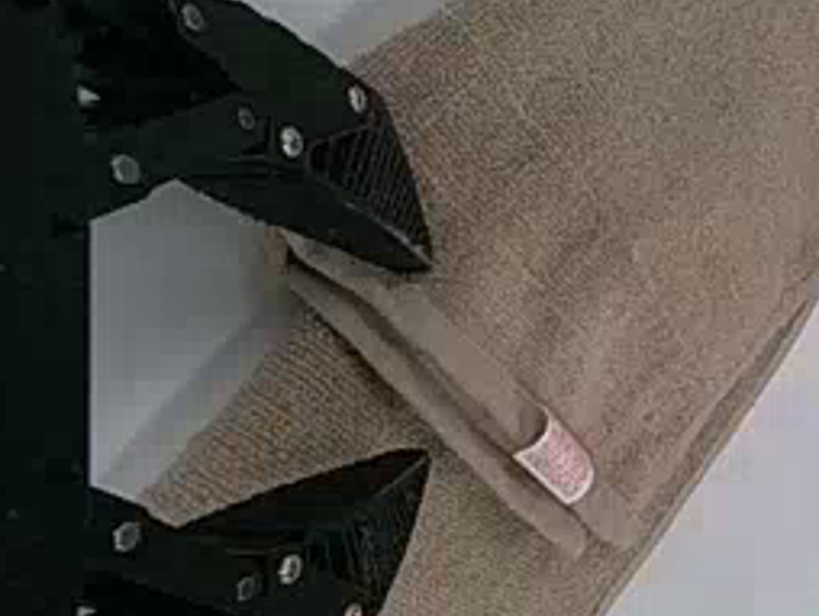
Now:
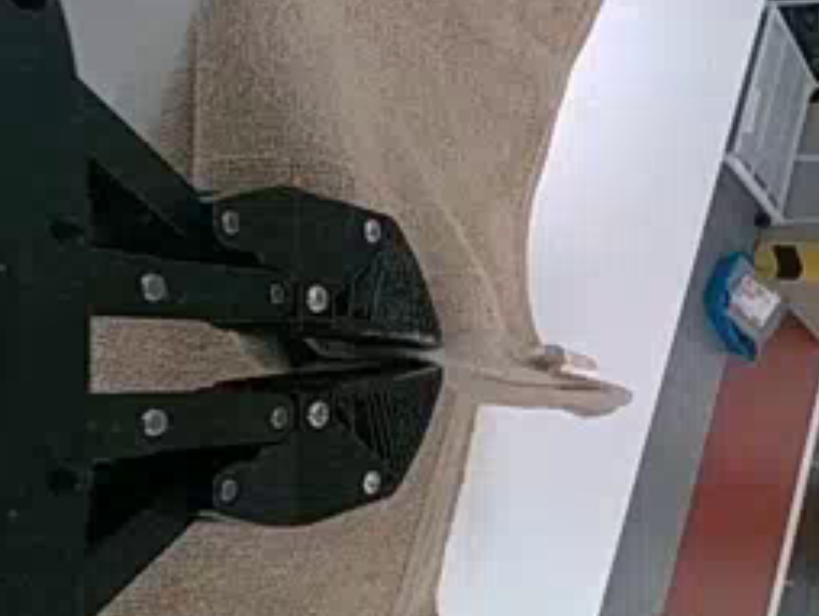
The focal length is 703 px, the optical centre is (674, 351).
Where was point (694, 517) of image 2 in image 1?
out of view
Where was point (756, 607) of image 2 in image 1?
out of view
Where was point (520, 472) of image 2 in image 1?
out of view
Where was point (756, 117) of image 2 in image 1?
out of view
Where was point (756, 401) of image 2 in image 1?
out of view
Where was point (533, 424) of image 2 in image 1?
out of view
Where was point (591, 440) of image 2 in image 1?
out of view
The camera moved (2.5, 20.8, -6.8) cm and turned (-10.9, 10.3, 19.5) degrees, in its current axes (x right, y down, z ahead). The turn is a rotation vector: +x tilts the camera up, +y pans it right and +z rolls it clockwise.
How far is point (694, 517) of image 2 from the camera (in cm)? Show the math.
Same point in image 1: out of view, so can't triangulate
Depth by eye ≈ 219.5 cm
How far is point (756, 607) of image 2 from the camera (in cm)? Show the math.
Same point in image 1: out of view, so can't triangulate
Depth by eye ≈ 264.5 cm
